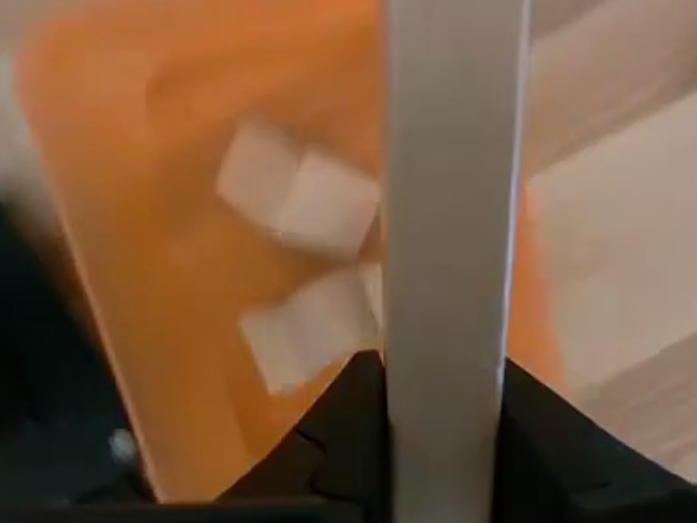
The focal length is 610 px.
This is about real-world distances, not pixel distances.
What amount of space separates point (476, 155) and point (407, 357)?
25 mm

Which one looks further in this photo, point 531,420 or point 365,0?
point 365,0

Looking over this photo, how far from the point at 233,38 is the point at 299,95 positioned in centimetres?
3.0

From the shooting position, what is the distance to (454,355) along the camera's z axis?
72 mm

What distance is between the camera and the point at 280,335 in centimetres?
20.7

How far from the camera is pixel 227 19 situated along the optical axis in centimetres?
22.0

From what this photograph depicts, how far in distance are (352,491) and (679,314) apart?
0.224 m

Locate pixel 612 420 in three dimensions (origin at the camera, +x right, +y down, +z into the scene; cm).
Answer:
(11.1, 6.6, 25.1)

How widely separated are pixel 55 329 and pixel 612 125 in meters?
0.216

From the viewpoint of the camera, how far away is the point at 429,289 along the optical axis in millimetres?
69

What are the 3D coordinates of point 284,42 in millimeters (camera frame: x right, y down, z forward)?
(-23, -78, 221)

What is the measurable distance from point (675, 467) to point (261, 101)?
0.747 feet

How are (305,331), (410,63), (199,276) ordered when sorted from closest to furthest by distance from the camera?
1. (410,63)
2. (305,331)
3. (199,276)

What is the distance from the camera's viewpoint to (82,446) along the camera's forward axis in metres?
0.223

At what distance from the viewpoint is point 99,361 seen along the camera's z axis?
22.2 centimetres

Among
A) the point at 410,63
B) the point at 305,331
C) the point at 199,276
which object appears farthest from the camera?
the point at 199,276

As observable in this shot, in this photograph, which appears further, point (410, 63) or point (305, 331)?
point (305, 331)

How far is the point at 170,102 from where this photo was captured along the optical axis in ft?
0.733

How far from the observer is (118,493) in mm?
224

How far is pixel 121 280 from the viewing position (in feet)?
0.719

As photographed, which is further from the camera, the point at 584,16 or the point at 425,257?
the point at 584,16

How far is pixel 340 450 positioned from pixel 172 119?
0.600 ft

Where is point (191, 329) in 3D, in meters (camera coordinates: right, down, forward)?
(-0.059, 0.026, 0.232)
